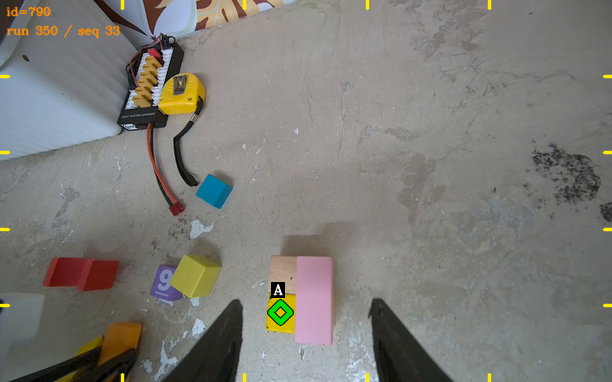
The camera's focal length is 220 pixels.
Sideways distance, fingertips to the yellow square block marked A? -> 1.9 cm to the left
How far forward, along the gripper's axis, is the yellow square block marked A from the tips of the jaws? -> 6.1 cm
